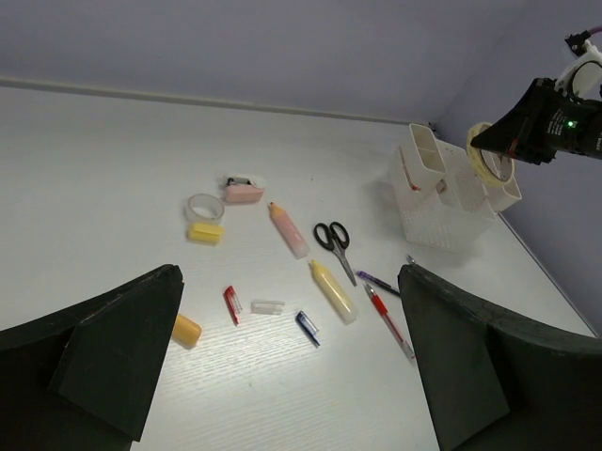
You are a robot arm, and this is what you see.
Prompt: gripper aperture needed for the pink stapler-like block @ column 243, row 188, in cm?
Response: The physical width of the pink stapler-like block @ column 243, row 188 comes out to 4.2 centimeters.

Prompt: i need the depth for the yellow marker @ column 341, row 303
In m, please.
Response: From the viewpoint of this photo, the yellow marker @ column 341, row 303 is 0.504 meters away.

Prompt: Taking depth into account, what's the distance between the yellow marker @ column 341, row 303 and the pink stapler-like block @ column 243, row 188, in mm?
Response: The segment joining the yellow marker @ column 341, row 303 and the pink stapler-like block @ column 243, row 188 has a length of 220 millimeters.

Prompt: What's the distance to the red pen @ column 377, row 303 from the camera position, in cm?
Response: The red pen @ column 377, row 303 has a depth from the camera of 53.3 centimeters.

